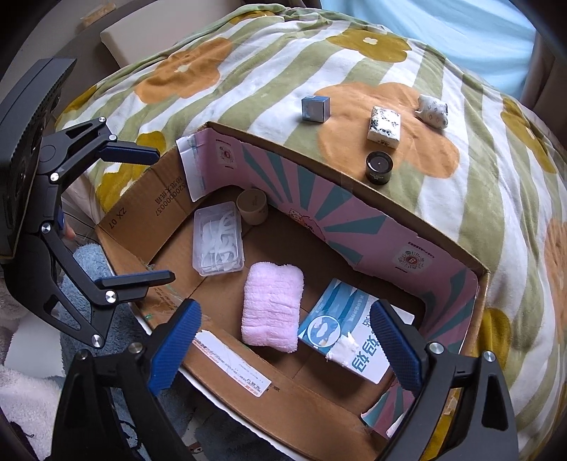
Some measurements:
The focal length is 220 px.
Query: Does the gap between the lens and the patterned white packet @ x=385, y=128 exceed 4 inches? Write 1 for yes and 0 for no.
Result: 1
Query: distance from camera to the small blue-grey cube @ x=315, y=109?
Result: 9.9 inches.
Query: the tan round tub @ x=252, y=206 further than 3 inches from cam
Write 1 for yes and 0 for no.
Result: 1
Query: Is the black round jar @ x=379, y=167 in excess of 13 inches from the lens? Write 1 for yes and 0 for no.
Result: 0
